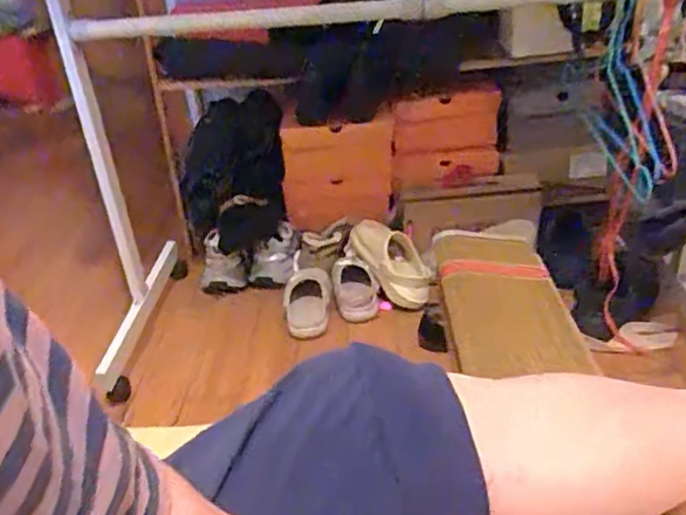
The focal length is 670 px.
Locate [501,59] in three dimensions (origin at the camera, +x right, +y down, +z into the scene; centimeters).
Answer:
(31.8, -39.3, 138.6)

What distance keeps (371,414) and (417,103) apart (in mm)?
1037

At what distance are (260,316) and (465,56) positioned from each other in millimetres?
677

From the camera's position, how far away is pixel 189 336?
4.738 ft

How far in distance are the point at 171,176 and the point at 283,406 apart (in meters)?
1.208

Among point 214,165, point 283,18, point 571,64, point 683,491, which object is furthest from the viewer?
point 214,165

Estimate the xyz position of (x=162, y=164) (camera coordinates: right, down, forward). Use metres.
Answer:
(-0.395, -0.199, 1.513)

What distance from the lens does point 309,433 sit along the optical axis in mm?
365

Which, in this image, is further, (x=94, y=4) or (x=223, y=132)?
(x=223, y=132)

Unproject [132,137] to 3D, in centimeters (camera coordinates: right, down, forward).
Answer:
(-45.9, -25.8, 152.1)

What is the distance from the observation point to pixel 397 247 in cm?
133.0

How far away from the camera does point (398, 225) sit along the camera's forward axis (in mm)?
1382

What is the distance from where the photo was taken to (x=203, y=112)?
1471mm

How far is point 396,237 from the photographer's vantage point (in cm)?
131.9

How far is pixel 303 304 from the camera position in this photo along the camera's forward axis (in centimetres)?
132.4

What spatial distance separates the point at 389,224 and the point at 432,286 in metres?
0.213

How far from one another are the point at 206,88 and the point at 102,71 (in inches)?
8.93

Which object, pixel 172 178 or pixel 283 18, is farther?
pixel 172 178

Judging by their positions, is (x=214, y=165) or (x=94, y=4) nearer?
(x=94, y=4)

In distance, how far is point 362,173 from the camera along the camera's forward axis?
1347mm

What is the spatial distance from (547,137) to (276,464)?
3.997 feet

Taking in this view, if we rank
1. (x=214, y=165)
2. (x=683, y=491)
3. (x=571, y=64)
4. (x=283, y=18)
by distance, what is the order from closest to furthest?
(x=683, y=491) → (x=283, y=18) → (x=571, y=64) → (x=214, y=165)

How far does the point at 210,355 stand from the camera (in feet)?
4.709
